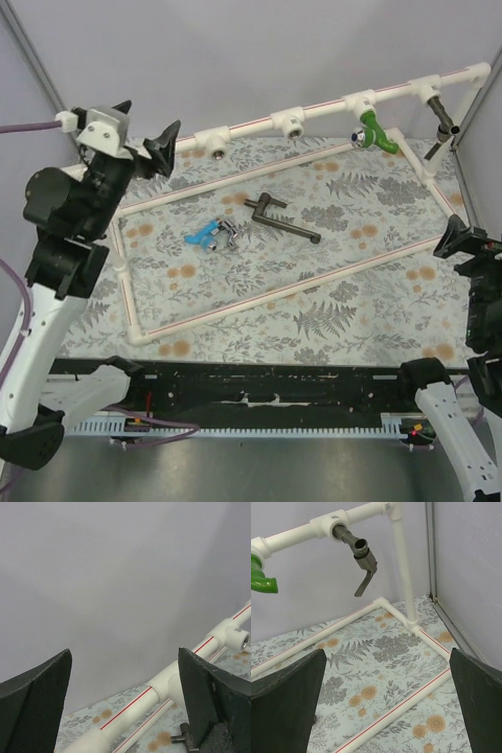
Lateral offset, tool tip to the upright pipe at 402,566 in inches? Answer: right 1.4 in
Estimate the camera's range to the upright pipe at 402,566. Measure in inches. Answer: 20.7 in
